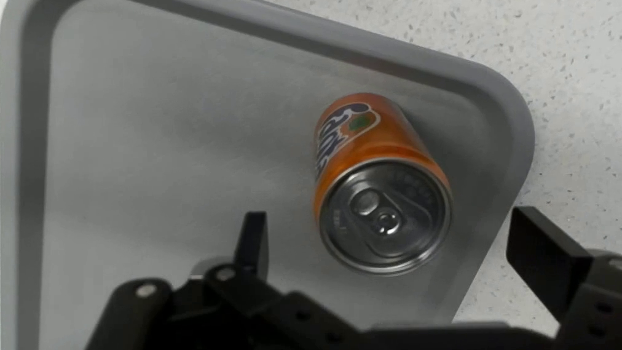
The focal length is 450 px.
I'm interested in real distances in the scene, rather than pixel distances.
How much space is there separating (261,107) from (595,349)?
0.714 ft

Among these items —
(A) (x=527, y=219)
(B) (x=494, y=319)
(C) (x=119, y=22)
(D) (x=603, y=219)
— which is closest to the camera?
(A) (x=527, y=219)

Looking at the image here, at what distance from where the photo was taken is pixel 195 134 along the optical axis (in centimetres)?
27.9

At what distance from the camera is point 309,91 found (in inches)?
10.52

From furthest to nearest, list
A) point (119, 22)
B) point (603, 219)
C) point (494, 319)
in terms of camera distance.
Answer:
point (494, 319)
point (603, 219)
point (119, 22)

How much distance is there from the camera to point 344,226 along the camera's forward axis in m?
0.184

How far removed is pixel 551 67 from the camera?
0.261m

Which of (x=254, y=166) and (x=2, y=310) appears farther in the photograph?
(x=2, y=310)

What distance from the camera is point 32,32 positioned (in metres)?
0.247

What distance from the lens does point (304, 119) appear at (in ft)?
0.898

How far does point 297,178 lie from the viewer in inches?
11.37

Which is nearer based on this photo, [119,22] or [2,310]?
[119,22]

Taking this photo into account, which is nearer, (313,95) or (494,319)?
(313,95)

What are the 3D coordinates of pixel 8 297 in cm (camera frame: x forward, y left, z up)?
(31.0, 21.1, -8.5)

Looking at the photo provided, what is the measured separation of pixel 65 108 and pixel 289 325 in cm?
24.6

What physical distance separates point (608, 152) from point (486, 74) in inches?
3.93

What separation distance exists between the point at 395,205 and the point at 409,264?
2.9 cm

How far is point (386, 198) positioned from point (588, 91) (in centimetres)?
16.7

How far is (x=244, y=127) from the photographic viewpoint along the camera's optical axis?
27.6 centimetres

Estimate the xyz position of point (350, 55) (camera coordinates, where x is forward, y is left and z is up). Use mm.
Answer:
(253, -22, 67)

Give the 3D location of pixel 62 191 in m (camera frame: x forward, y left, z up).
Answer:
(0.295, 0.164, -0.011)

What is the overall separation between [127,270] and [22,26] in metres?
0.169

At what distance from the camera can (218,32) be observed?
0.255 meters
